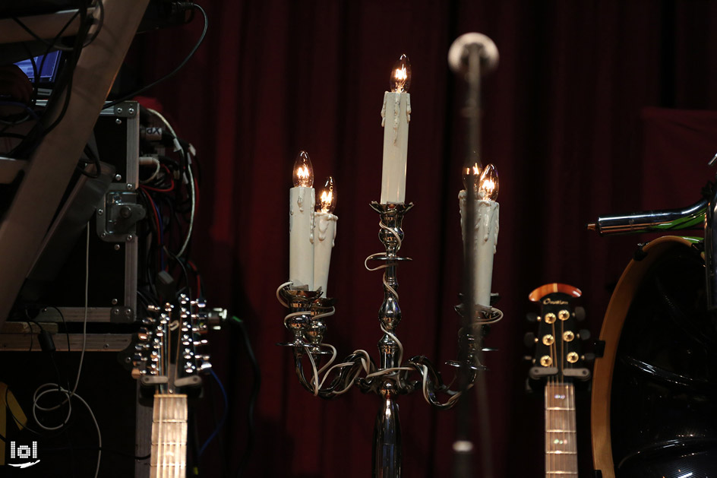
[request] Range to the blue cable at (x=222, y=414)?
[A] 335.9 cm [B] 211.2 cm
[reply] B
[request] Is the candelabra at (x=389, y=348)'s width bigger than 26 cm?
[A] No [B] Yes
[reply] B
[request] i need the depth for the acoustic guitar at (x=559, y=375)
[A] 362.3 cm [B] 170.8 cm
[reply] B
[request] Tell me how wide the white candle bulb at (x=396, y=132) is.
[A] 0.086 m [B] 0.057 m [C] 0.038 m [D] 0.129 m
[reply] C
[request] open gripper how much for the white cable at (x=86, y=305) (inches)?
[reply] 0.2 in
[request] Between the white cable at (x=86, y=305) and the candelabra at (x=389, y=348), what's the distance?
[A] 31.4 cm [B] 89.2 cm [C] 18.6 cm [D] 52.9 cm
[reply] D
